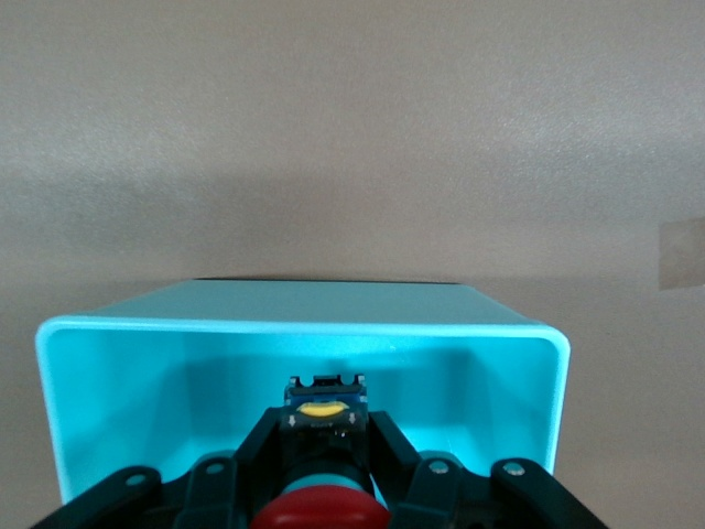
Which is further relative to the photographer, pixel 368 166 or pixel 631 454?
pixel 631 454

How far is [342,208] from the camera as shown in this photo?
0.572ft

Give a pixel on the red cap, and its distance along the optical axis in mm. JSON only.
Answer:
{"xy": [321, 514], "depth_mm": 93}

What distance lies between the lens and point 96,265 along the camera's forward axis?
7.09 inches

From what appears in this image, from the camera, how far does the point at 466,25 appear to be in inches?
6.27

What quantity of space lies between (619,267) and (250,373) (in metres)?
0.165

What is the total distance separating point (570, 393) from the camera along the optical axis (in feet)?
0.629

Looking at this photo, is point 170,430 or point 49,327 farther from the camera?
point 170,430

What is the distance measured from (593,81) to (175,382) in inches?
8.15

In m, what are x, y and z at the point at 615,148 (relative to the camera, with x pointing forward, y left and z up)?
(0.168, -0.103, 0.048)

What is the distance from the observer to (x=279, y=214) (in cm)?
17.5

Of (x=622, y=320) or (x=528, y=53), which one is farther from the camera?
(x=622, y=320)

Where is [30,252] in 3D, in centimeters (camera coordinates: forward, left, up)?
(17.9, 13.8, 0.7)

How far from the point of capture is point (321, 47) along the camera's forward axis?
0.530ft

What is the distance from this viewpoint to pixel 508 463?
10.7 cm

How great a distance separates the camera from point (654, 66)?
6.37 inches

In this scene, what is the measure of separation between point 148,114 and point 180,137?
0.015m

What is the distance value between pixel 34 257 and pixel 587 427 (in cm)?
25.6

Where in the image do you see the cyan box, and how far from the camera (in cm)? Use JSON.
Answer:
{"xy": [132, 386], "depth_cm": 14.9}
